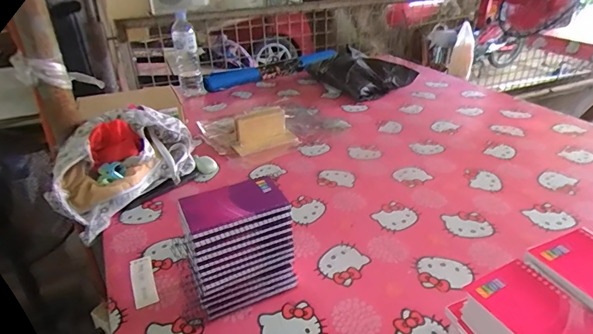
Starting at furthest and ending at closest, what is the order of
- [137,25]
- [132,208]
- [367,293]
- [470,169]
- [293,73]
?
[293,73] > [137,25] > [470,169] > [132,208] > [367,293]

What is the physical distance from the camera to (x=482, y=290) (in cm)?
39.4

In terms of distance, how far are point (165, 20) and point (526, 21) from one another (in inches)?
62.62

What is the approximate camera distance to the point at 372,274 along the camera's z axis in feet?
1.971

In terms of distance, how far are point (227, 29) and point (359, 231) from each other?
1.212 meters

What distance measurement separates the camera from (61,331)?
1305mm

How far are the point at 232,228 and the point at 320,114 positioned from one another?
2.428ft

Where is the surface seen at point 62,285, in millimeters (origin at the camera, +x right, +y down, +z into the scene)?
(-776, 393, 1310)

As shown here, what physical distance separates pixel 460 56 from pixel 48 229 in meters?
1.883

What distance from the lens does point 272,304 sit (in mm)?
556

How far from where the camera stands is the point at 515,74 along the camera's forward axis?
7.362 feet

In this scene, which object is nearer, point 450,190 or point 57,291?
point 450,190

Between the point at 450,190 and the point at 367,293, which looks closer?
the point at 367,293

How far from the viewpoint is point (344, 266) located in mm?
619

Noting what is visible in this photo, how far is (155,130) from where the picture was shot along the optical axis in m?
0.830

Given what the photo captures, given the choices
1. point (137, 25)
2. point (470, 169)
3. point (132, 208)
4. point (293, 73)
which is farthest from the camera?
point (293, 73)

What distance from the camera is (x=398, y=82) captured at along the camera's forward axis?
1308mm

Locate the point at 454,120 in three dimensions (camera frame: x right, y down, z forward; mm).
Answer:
(441, -129, 1104)

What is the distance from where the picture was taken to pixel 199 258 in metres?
0.483

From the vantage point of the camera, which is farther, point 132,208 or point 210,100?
point 210,100

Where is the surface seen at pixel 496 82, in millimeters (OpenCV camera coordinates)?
(1144, -486, 2261)

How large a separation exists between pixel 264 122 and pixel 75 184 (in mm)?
431

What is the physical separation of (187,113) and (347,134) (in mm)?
554
